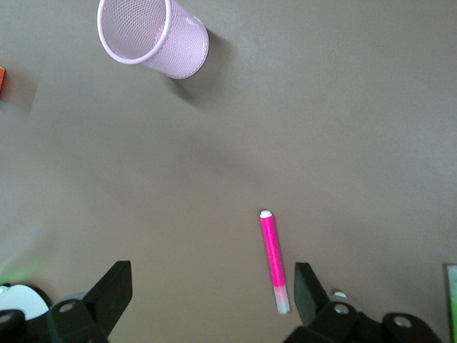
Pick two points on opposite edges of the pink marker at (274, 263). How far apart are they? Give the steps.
Actual size ≈ 13.7 cm
Edge pixels: (265, 210), (284, 313)
Size in the image = √((284 − 265)² + (313 − 210)²) = 105 px
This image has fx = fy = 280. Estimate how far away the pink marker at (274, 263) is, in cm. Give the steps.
Depth = focal length × actual size ÷ size in the image = 280 × 13.7 ÷ 105 = 36.5 cm
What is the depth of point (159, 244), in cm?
41.6
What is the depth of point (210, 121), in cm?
36.4
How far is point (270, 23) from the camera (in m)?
0.322
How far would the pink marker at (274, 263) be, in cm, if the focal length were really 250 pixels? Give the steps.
Depth = focal length × actual size ÷ size in the image = 250 × 13.7 ÷ 105 = 32.6 cm
